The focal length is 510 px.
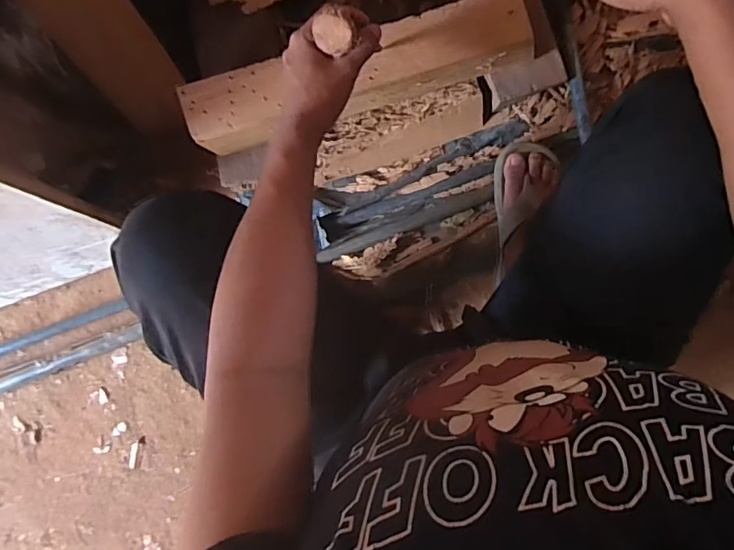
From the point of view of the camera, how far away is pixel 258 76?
692mm

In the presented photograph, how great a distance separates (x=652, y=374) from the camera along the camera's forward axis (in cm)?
28.2

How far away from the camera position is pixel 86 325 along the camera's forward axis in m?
0.93

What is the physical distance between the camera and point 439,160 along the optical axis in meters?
0.84

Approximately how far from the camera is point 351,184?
0.86 metres

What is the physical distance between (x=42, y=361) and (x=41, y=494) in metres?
0.25

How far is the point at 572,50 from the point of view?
77.7cm

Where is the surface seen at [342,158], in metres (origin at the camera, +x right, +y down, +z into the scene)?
(-0.036, -0.184, 0.823)

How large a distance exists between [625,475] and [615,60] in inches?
30.95

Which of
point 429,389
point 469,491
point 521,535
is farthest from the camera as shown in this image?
point 429,389

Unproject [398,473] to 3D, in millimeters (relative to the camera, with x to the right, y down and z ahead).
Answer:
(17, 101, 252)

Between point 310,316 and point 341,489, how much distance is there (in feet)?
0.55

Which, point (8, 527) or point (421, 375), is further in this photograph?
point (8, 527)

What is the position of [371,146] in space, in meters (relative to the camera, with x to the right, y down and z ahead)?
(0.010, -0.204, 0.821)

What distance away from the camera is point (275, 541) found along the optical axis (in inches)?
10.10

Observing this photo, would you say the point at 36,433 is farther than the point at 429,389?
Yes

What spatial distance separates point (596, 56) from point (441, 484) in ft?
2.65

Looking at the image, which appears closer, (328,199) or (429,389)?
(429,389)

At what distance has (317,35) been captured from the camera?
50.5 centimetres

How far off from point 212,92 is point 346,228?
287mm

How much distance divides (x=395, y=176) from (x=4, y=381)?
0.79 metres

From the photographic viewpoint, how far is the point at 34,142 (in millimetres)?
795

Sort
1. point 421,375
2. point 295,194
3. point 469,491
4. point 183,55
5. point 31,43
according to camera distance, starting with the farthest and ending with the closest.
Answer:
1. point 31,43
2. point 183,55
3. point 295,194
4. point 421,375
5. point 469,491
